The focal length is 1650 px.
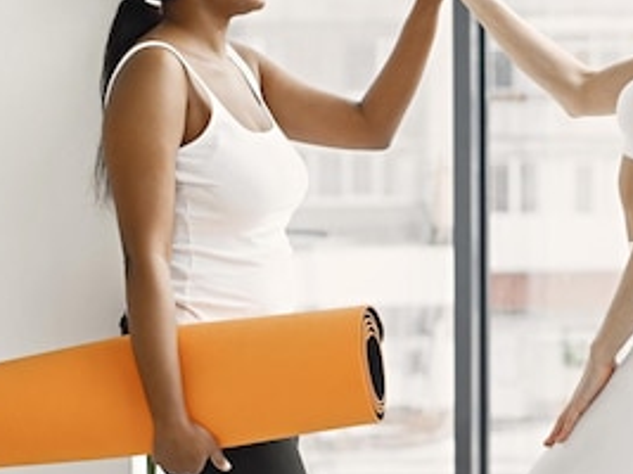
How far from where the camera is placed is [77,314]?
2.52 m

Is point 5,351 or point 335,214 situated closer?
point 5,351

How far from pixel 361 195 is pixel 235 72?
150cm

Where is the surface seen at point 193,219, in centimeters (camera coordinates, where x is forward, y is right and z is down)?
(232, -17, -2)

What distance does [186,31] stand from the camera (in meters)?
2.39

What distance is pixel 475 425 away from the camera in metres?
3.84

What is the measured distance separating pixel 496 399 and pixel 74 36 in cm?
173

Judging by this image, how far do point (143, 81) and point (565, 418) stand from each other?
0.77 metres

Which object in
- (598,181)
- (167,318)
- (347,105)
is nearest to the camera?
(167,318)

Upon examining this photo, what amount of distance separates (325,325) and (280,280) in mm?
217

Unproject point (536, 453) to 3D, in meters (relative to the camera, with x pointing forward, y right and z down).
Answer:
(3.83, 0.51, 0.51)

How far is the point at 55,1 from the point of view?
2.50 metres

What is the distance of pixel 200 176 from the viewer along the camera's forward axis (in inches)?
90.3

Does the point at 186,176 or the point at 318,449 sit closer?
the point at 186,176

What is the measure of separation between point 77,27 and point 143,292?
483mm

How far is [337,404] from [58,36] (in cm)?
73

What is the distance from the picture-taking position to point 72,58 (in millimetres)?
2496

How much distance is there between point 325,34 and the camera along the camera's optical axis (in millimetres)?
3862

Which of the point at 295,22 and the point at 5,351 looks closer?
the point at 5,351

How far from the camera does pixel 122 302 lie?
2503 mm

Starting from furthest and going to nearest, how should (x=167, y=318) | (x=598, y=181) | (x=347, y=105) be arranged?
(x=598, y=181), (x=347, y=105), (x=167, y=318)

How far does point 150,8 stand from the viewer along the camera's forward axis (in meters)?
2.41

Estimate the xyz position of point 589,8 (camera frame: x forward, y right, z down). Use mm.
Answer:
(3675, 613, -515)
